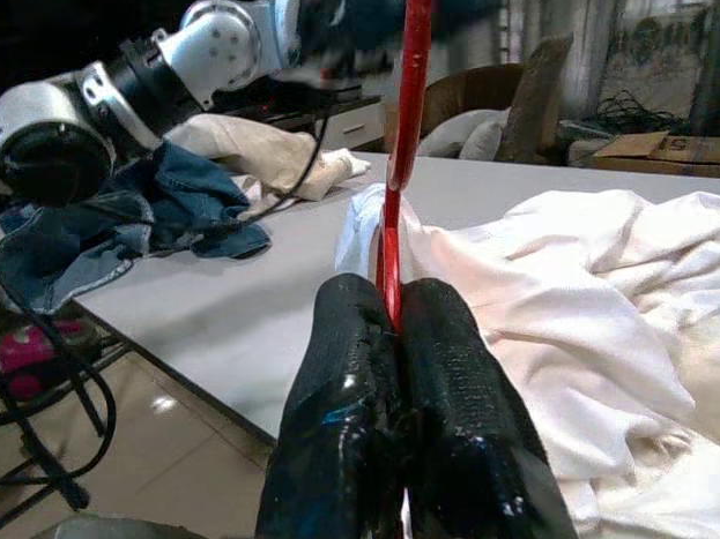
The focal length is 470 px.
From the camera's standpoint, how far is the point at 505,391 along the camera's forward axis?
0.063 metres

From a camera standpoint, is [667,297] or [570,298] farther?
[667,297]

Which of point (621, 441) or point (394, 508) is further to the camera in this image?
point (621, 441)

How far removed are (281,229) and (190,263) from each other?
0.155 m

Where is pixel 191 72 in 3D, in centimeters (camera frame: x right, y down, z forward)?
(-11.3, -13.2, 30.9)

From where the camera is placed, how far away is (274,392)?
377 millimetres

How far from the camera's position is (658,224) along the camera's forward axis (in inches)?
13.41

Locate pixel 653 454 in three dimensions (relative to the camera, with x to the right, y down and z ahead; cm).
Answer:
(15.6, 9.8, 24.9)

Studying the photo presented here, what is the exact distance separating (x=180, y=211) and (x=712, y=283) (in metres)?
0.612

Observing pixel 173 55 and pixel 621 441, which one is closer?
pixel 621 441

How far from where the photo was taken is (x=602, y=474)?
0.738ft

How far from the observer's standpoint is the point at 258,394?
1.240ft

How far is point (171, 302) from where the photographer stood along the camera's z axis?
54.3 centimetres

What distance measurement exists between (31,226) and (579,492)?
0.681m

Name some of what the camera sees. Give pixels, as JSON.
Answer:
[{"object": "red hanger", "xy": [410, 109]}]

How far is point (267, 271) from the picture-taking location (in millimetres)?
595

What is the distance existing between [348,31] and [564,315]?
20.3 cm

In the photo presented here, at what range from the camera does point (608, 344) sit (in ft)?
0.799
